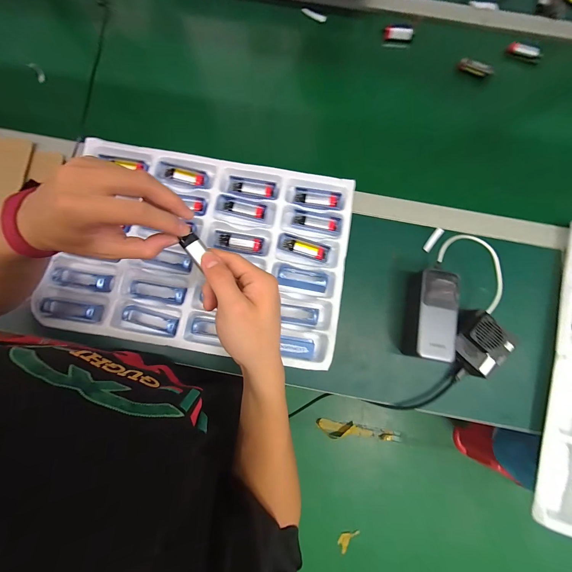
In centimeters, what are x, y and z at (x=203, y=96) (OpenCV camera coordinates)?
(-20.8, -47.8, 65.9)

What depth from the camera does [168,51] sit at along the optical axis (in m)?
0.599

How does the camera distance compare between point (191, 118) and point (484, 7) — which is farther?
point (191, 118)

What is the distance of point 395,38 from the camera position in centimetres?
51.9

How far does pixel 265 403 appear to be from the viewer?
249 millimetres

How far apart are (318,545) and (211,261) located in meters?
1.251

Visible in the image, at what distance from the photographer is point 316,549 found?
3.179 feet

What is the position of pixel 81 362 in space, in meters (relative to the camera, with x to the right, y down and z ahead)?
(-0.211, 0.078, 0.269)

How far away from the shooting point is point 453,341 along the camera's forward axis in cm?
36.3

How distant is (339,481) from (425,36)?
1405 millimetres

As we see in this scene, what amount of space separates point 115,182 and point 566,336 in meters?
0.604

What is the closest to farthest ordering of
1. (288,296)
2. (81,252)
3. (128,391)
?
1. (81,252)
2. (128,391)
3. (288,296)

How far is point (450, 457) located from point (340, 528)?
1428 millimetres

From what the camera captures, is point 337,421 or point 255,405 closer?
point 255,405

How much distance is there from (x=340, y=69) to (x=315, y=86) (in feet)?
0.204

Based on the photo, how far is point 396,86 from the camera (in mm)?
574

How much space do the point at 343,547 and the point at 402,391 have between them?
1009 mm

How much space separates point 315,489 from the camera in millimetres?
1042

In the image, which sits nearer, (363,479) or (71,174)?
(71,174)

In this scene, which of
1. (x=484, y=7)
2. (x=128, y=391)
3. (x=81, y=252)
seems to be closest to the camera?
(x=81, y=252)

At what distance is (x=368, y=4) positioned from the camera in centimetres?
52.3

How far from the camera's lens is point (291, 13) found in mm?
539

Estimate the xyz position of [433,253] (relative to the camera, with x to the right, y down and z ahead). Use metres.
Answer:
(0.246, -0.054, 0.435)
